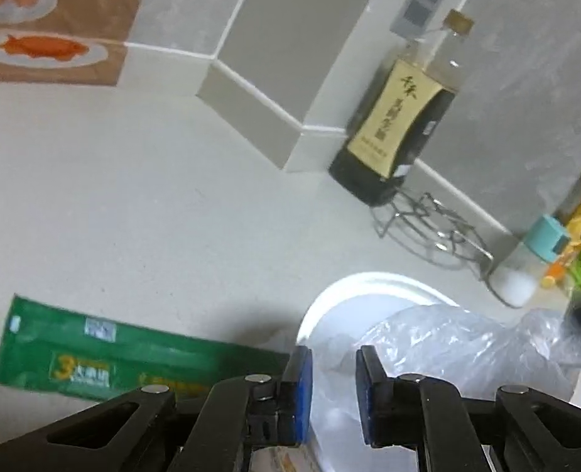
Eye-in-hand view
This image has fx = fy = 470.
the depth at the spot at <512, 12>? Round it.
53 cm

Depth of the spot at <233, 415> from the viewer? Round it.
8 cm

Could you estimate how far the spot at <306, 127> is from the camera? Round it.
54 cm

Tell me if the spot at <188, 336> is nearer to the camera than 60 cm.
yes

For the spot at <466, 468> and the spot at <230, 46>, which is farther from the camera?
the spot at <230, 46>

